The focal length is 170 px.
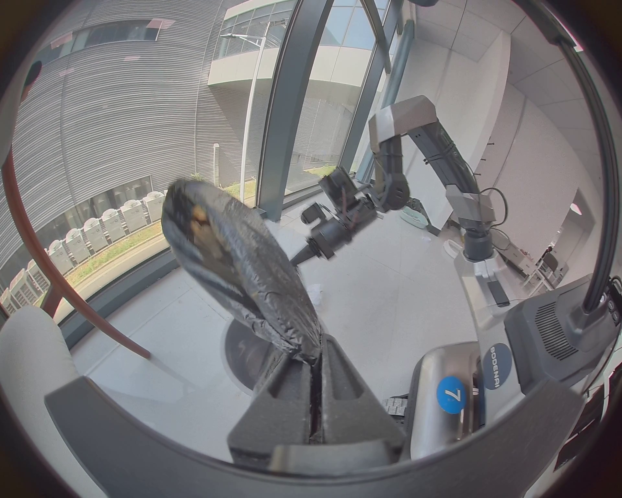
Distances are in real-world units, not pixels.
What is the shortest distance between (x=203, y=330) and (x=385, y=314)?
29.77 inches

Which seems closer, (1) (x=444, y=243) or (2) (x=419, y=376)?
(2) (x=419, y=376)

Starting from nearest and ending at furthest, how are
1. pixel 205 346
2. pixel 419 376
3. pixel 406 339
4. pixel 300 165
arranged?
pixel 419 376
pixel 205 346
pixel 406 339
pixel 300 165

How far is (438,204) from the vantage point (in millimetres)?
1797

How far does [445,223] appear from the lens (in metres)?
2.416

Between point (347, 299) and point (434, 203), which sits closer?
point (347, 299)

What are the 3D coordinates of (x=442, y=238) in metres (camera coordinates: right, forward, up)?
(1.678, 1.813, 0.136)

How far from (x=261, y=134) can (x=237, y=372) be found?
1040 millimetres

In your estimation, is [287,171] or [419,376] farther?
[287,171]

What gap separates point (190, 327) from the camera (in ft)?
1.536

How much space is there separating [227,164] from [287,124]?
0.367 m

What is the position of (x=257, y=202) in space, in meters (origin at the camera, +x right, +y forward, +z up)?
(-0.354, 1.072, 0.313)

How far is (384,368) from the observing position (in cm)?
51.8

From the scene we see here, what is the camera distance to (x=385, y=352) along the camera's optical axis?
57.4 centimetres

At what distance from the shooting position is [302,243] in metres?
1.000

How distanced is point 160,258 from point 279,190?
71.3cm

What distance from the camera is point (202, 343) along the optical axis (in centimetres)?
44.5

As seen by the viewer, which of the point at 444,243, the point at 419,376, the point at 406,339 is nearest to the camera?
the point at 419,376

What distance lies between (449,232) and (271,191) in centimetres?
265.8

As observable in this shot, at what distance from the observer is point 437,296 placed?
35.93 inches

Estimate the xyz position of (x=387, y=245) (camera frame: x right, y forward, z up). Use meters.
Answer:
(0.603, 1.249, 0.028)

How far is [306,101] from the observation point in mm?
958

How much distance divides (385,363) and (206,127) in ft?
3.866
